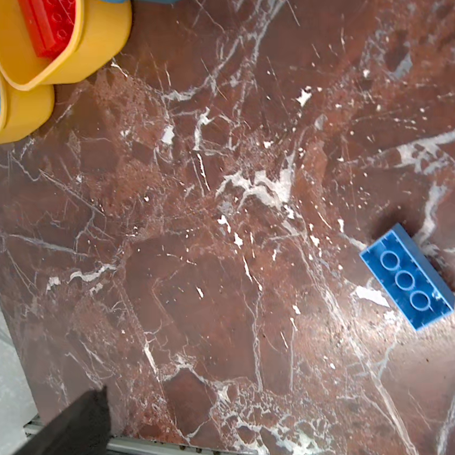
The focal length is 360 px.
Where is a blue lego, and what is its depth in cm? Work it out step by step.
Location: (398, 263)
Edge pixels: (389, 295), (429, 263)
Apparent size = sqrt((429 - 389)**2 + (295 - 263)**2) = 51 px
Real size ~ 3.6 cm
Depth = focal length * real size / apparent size = 360 * 3.6 / 51 = 25.4 cm
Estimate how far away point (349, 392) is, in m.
0.321
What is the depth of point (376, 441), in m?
0.317
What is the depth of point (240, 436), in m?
0.405
